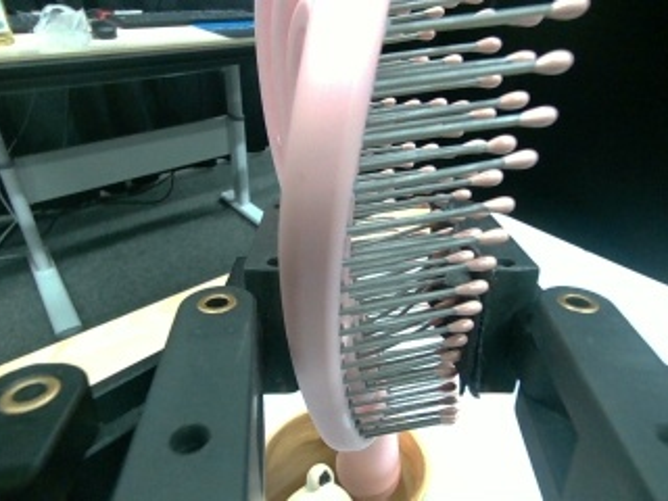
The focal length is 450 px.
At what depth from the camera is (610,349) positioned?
0.066 meters

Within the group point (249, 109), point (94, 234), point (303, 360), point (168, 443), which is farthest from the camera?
point (249, 109)

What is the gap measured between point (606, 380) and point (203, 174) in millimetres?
2271

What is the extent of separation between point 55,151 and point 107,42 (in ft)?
1.883

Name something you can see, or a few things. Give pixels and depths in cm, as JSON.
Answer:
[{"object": "pot", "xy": [284, 460], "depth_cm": 19.9}]

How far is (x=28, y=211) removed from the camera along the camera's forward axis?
1.361 m

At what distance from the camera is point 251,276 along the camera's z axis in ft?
0.276

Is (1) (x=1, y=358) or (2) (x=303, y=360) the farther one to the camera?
(1) (x=1, y=358)

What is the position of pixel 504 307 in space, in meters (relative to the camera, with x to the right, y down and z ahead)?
(0.032, 0.011, 0.086)

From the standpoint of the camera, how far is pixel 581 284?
43.2cm

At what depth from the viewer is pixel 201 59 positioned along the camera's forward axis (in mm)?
1007

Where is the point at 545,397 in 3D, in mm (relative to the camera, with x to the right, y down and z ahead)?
(37, 26, 79)

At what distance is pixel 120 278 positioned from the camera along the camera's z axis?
1496 millimetres

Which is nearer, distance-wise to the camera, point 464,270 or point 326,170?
point 326,170

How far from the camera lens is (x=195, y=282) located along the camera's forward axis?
149.0 cm

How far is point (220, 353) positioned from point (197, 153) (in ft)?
5.789

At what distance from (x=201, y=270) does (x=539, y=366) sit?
1.547 m

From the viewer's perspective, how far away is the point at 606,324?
72 millimetres
